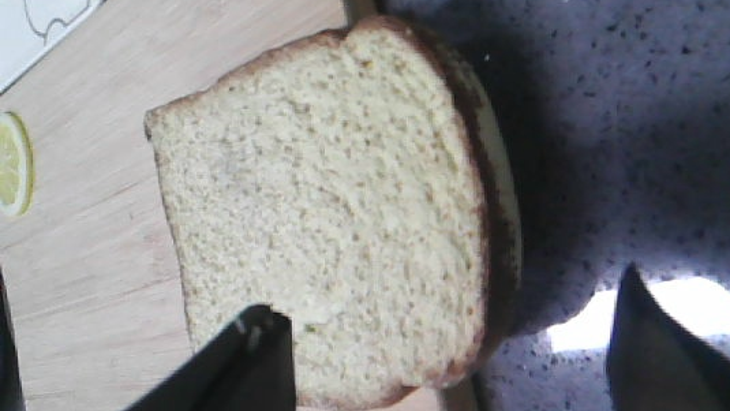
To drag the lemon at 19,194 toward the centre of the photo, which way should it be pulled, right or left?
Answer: right
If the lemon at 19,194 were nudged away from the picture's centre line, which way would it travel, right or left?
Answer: left
